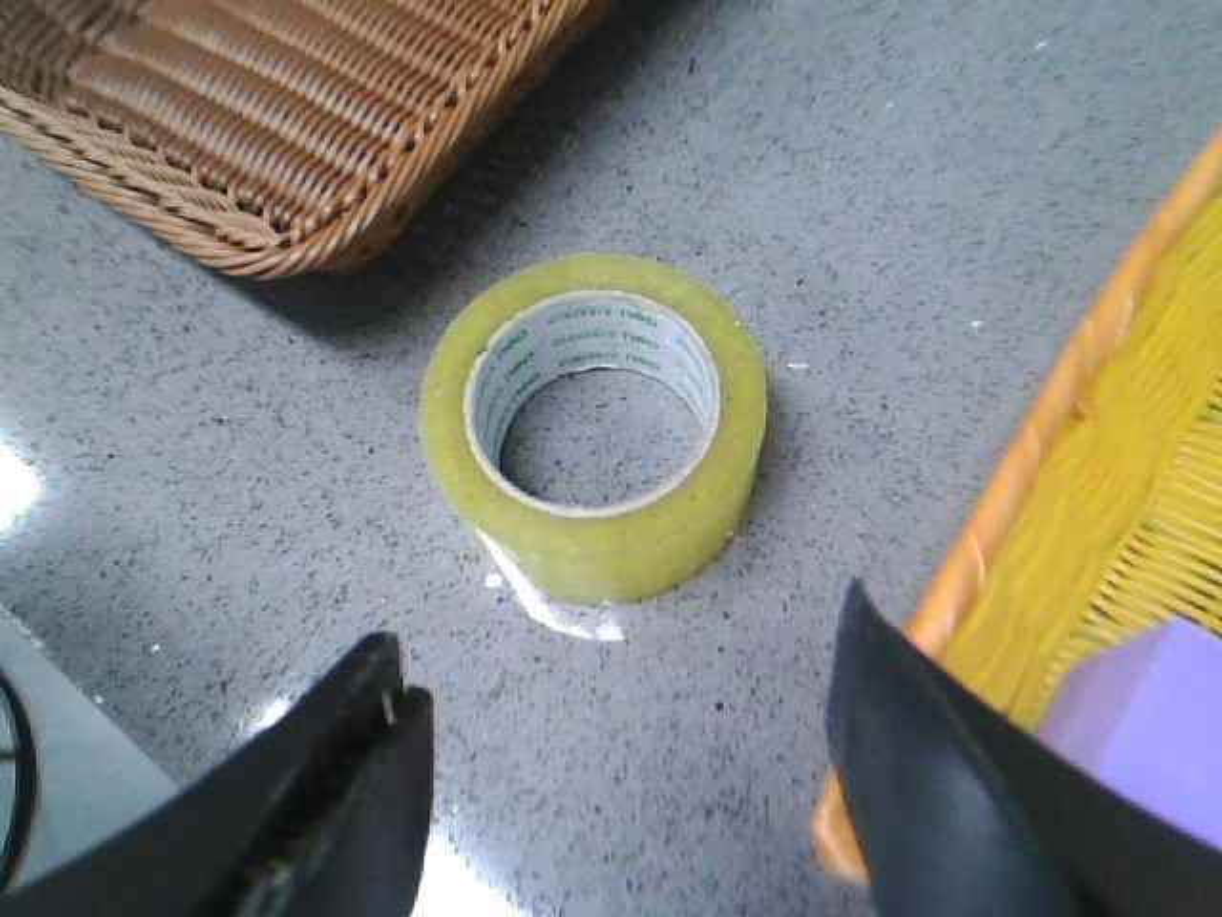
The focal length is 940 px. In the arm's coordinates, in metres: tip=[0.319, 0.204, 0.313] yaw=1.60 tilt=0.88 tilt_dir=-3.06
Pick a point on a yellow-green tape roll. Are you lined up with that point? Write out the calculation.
Yellow-green tape roll: pixel (579, 314)
Going straight down, the gripper lands at: (671, 860)
Offset right in the picture ≈ -0.021 m
Offset up in the picture ≈ 0.168 m
Picture right, in the arm's axes = (cos(yaw), sin(yaw)) = (cos(1.60), sin(1.60)) = (-0.029, 1.000)
Picture up, in the arm's axes = (-sin(yaw), cos(yaw)) = (-1.000, -0.029)
Move = offset right × picture right + offset up × picture up = -0.021 × (-0.029, 1.000) + 0.168 × (-1.000, -0.029) = (-0.167, -0.026) m
Goal = tip + move = (0.319, 0.204) + (-0.167, -0.026) = (0.152, 0.178) m
Length of the move = √((-0.167)² + (-0.026)²) = 0.169 m
Lined up (within 0.02 m)? 0.169 ≥ 0.02, so no
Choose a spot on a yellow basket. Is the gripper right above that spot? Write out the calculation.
Yellow basket: pixel (1089, 543)
Going straight down, the gripper lands at: (671, 860)
Offset right in the picture ≈ 0.134 m
Offset up in the picture ≈ 0.084 m
Picture right, in the arm's axes = (cos(yaw), sin(yaw)) = (cos(1.60), sin(1.60)) = (-0.029, 1.000)
Picture up, in the arm's axes = (-sin(yaw), cos(yaw)) = (-1.000, -0.029)
Move = offset right × picture right + offset up × picture up = 0.134 × (-0.029, 1.000) + 0.084 × (-1.000, -0.029) = (-0.088, 0.132) m
Goal = tip + move = (0.319, 0.204) + (-0.088, 0.132) = (0.231, 0.336) m
Length of the move = √((-0.088)² + 0.132²) = 0.159 m
Lined up (within 0.02 m)? 0.159 ≥ 0.02, so no
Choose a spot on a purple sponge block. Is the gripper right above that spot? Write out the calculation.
Purple sponge block: pixel (1135, 715)
Going straight down, the gripper lands at: (671, 860)
Offset right in the picture ≈ 0.112 m
Offset up in the picture ≈ 0.022 m
Picture right, in the arm's axes = (cos(yaw), sin(yaw)) = (cos(1.60), sin(1.60)) = (-0.029, 1.000)
Picture up, in the arm's axes = (-sin(yaw), cos(yaw)) = (-1.000, -0.029)
Move = offset right × picture right + offset up × picture up = 0.112 × (-0.029, 1.000) + 0.022 × (-1.000, -0.029) = (-0.025, 0.111) m
Goal = tip + move = (0.319, 0.204) + (-0.025, 0.111) = (0.294, 0.315) m
Length of the move = √((-0.025)² + 0.111²) = 0.114 m
Lined up (within 0.02 m)? 0.114 ≥ 0.02, so no
